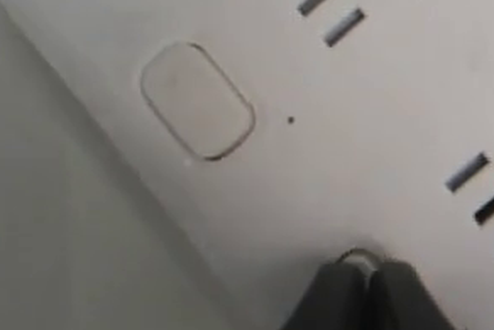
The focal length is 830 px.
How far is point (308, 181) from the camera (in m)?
0.127
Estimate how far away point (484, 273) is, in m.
0.123
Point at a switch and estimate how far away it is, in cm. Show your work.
Location: (193, 97)
Opposite edges: (160, 56), (235, 147)
Size in pixels = sqrt((235 - 160)^2 + (147 - 56)^2) = 118 px
Real size: about 1.9 cm
Distance from the camera = focal length * real size / size in pixels = 830 * 1.9 / 118 = 13.4 cm
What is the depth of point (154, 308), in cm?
15.6
